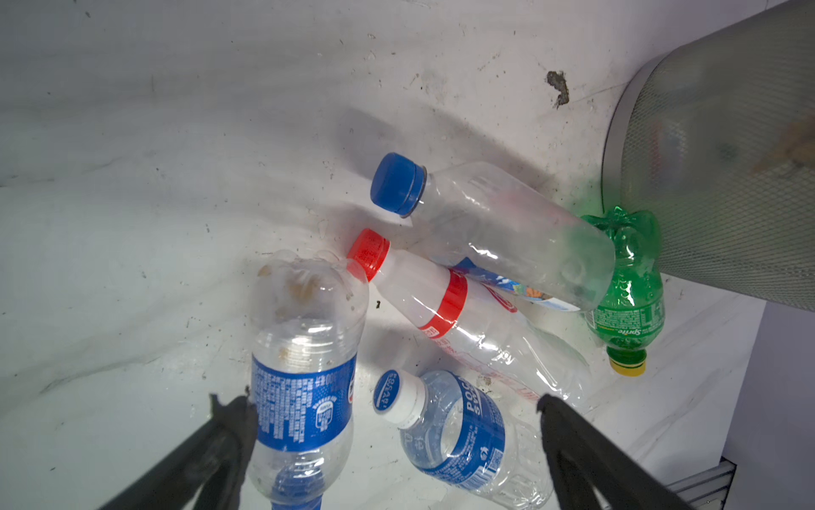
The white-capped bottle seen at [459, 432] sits 12 centimeters from the gripper's fingertips.
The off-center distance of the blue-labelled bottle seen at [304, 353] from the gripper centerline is 5 centimeters left.
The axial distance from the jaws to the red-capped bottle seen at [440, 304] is 9 centimeters.
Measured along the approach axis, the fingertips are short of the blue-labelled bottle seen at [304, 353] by 4 centimeters.
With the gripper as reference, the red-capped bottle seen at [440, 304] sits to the right.
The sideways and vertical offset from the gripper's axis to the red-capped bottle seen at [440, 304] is 2 centimeters right and 2 centimeters down.
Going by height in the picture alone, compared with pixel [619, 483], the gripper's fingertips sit higher.
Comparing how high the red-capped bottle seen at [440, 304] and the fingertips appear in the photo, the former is higher.
